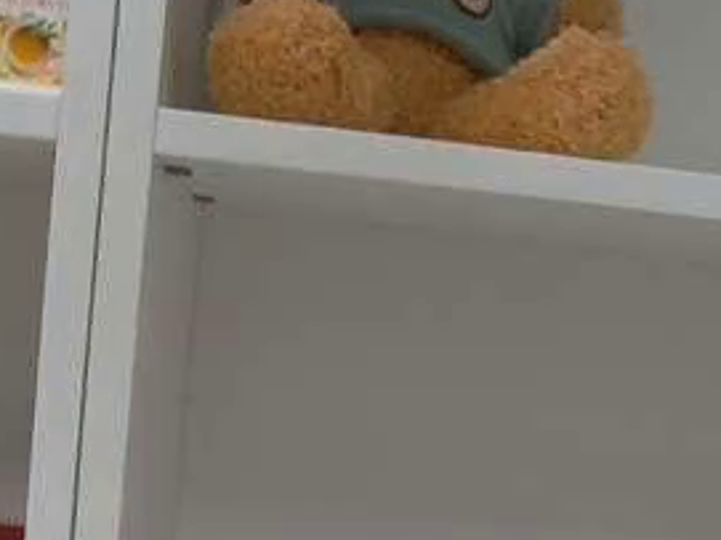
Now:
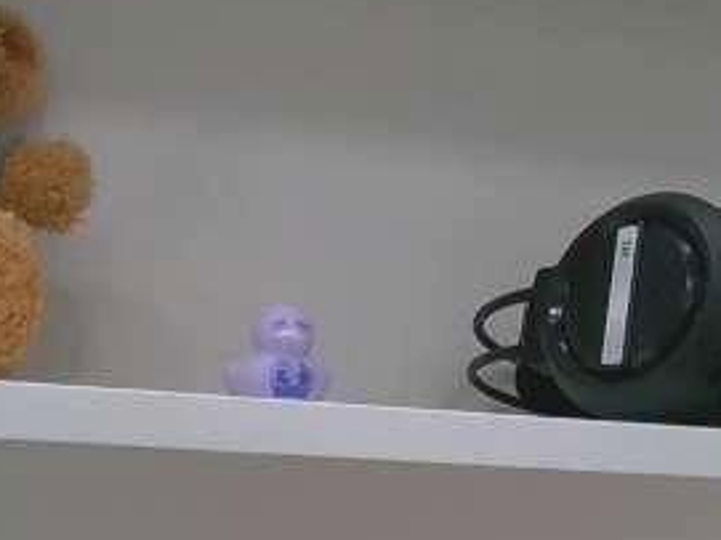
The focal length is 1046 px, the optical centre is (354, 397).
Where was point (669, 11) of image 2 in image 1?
out of view
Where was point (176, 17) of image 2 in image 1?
out of view
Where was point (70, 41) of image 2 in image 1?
out of view
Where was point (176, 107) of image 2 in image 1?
out of view
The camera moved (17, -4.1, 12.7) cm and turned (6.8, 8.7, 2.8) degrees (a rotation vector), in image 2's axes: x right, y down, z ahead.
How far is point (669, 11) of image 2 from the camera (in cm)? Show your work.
Same point in image 1: out of view, so can't triangulate
Depth ≈ 64.1 cm
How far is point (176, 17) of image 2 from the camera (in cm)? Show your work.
Same point in image 1: out of view, so can't triangulate
Depth ≈ 57.7 cm
